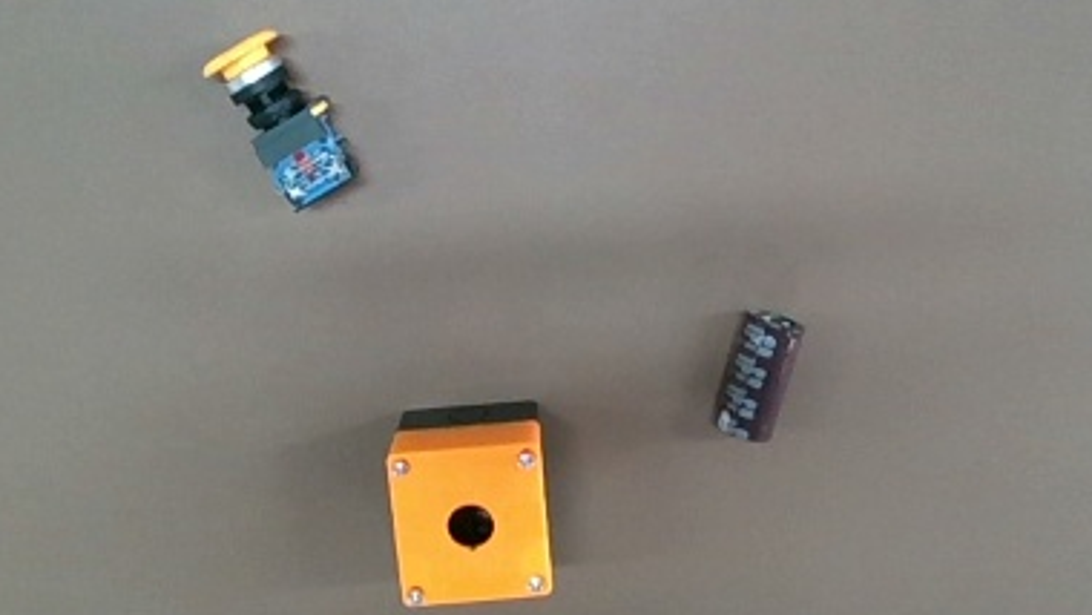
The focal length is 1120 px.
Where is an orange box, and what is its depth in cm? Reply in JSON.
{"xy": [466, 464], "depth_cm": 51.9}
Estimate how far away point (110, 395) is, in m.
0.565
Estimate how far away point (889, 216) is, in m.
0.564
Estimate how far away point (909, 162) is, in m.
0.559
